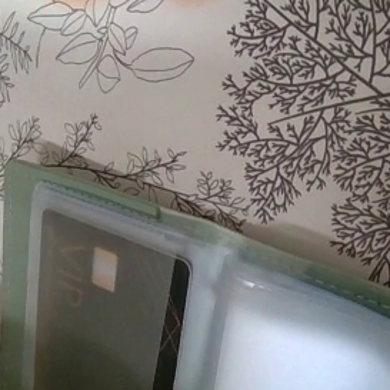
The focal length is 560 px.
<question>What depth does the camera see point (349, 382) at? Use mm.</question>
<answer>The camera is 112 millimeters from point (349, 382).</answer>
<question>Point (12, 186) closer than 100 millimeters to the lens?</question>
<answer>no</answer>
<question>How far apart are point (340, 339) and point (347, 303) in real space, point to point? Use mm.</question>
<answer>Estimated: 8 millimeters.</answer>
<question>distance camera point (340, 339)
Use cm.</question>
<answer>Point (340, 339) sits about 11.3 centimeters away.</answer>
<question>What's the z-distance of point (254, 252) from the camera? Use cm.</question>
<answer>Its depth is about 13.0 centimeters.</answer>
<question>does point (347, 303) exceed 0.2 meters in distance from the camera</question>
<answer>no</answer>
